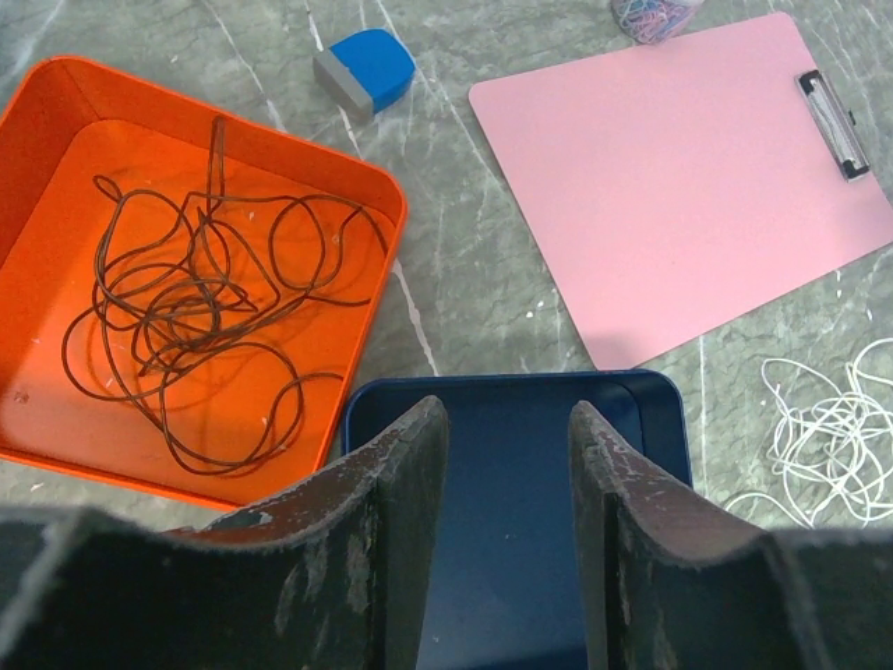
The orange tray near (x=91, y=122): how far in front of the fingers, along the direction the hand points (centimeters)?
21.7 cm.
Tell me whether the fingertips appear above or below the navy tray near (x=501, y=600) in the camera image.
Above.
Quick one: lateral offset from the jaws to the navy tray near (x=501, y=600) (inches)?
0.4 in left.
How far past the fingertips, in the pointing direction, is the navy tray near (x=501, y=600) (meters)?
0.020 m.
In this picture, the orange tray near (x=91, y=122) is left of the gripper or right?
Left.
